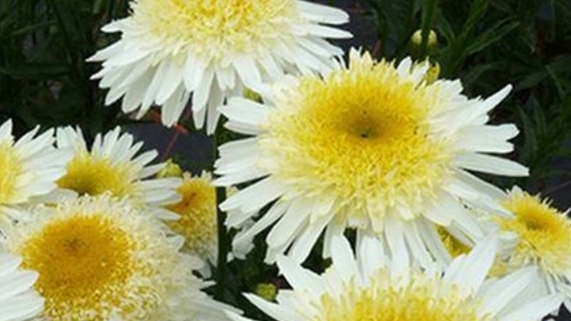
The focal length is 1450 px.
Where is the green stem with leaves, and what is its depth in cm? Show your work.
Pixel: (220, 223)
Edges: (218, 121), (222, 299)
Size in pixels = sqrt((222 - 218)**2 + (299 - 121)**2) = 178 px
Real size ~ 5.5 cm
Depth = focal length * real size / size in pixels = 1450 * 5.5 / 178 = 44.8 cm
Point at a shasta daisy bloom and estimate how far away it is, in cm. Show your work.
Pixel: (361, 156)
Edges: (216, 170), (509, 144)
Size in pixels = sqrt((509 - 216)**2 + (170 - 144)**2) = 294 px
Real size ~ 8.1 cm
Depth = focal length * real size / size in pixels = 1450 * 8.1 / 294 = 39.9 cm
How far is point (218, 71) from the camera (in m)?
0.42
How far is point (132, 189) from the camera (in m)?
0.47
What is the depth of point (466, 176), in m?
0.40
